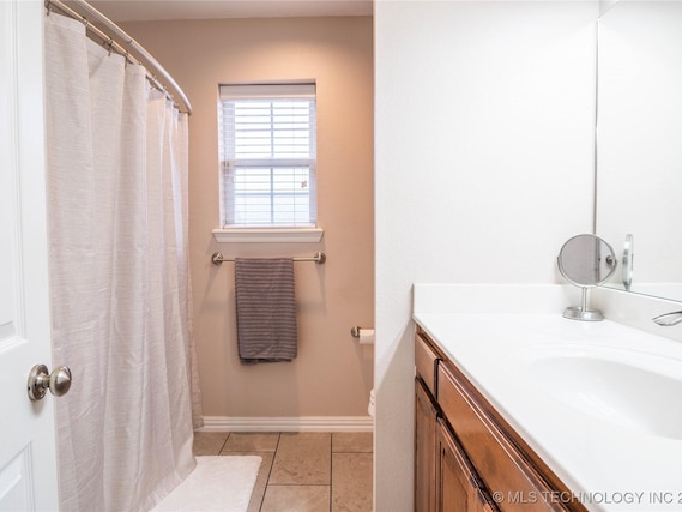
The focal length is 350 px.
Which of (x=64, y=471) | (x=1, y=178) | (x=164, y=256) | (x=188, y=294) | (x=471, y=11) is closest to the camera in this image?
(x=1, y=178)

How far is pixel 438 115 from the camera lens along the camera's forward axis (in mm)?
1198

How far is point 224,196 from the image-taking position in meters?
2.01

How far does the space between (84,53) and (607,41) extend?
1.60 meters

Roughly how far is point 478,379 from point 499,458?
0.13m

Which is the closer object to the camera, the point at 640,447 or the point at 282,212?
the point at 640,447

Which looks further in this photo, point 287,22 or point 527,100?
point 287,22

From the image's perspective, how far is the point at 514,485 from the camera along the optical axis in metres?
0.53

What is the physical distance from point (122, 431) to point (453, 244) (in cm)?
135

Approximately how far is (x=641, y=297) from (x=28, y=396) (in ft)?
4.70

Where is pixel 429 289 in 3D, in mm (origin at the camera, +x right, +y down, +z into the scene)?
(297, 113, 1204)

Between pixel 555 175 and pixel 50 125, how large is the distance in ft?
5.04

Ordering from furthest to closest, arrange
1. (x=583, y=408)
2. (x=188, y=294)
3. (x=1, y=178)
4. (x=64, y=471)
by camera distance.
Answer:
(x=188, y=294) → (x=64, y=471) → (x=583, y=408) → (x=1, y=178)

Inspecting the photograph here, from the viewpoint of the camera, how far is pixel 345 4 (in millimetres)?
1806

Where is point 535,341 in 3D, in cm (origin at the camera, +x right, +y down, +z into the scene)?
(49, 21, 91)

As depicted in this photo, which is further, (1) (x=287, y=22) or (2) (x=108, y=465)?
(1) (x=287, y=22)

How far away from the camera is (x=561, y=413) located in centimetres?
52

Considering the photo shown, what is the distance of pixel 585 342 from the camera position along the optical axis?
90 cm

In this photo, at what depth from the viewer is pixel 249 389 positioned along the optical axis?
2.01m

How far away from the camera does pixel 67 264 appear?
97 centimetres

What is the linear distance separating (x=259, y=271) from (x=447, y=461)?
4.39 ft

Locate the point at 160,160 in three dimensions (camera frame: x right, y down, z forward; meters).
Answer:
(-0.75, -0.40, 1.44)

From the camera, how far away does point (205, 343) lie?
200 cm
